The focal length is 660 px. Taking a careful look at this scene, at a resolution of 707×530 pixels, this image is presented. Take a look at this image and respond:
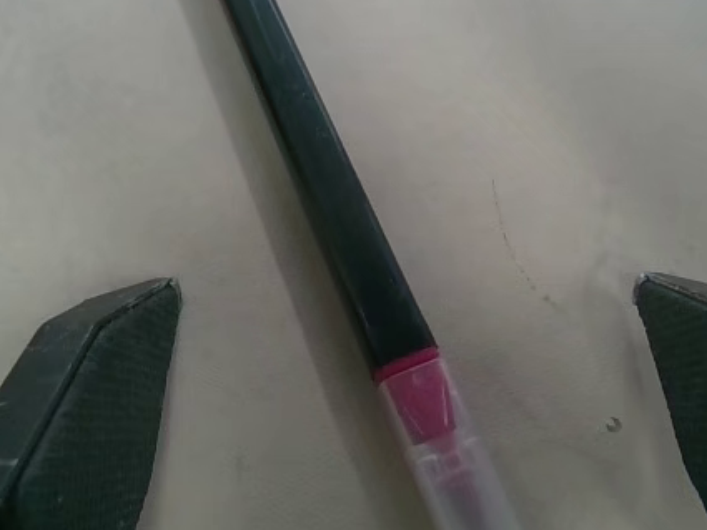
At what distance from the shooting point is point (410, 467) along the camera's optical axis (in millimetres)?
93

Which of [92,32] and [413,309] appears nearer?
[413,309]

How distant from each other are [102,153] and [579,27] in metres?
0.092

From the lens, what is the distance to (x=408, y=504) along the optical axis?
0.302 feet

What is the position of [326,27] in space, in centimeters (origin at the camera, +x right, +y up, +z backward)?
(-0.5, 4.5, -12.3)

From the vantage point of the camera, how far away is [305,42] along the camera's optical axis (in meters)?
0.121

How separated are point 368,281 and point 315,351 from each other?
14 mm

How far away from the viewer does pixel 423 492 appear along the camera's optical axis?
0.089 meters

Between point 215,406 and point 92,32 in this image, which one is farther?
point 92,32

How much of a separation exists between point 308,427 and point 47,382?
0.039 m

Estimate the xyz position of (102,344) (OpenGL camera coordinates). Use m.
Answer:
(-0.028, -0.009, -0.074)

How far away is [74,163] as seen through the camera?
0.111 meters

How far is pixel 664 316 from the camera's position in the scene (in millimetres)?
91

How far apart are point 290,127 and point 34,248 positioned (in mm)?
45

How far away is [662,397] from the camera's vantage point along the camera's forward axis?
98mm

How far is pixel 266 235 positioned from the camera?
0.108 metres

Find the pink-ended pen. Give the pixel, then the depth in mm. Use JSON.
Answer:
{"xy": [321, 185], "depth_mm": 101}
